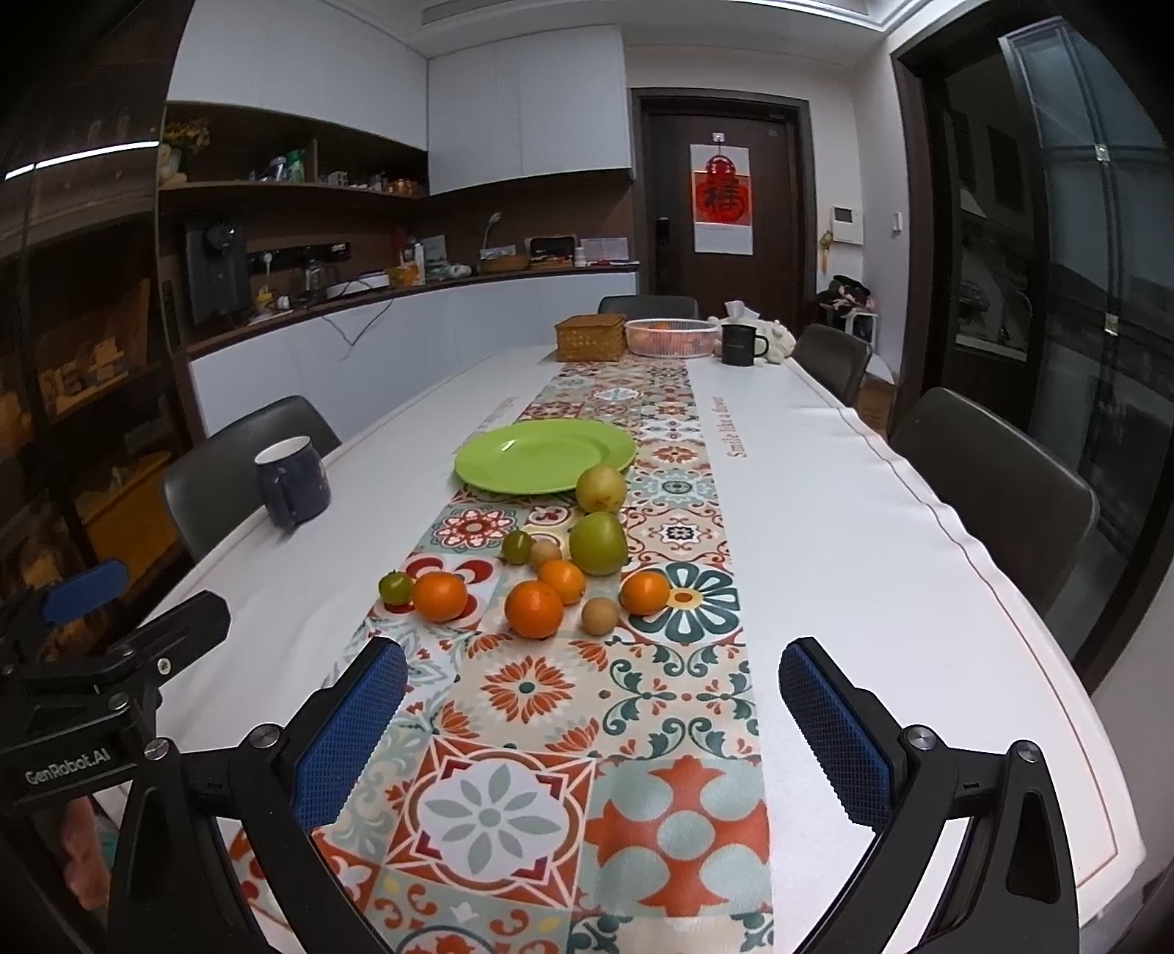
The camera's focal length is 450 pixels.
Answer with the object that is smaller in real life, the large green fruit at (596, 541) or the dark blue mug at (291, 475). the large green fruit
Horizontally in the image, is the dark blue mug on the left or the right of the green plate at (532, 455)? left
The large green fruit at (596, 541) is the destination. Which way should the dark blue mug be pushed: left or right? right
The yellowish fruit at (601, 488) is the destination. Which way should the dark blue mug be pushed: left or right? right
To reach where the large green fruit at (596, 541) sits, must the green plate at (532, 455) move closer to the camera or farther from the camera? closer
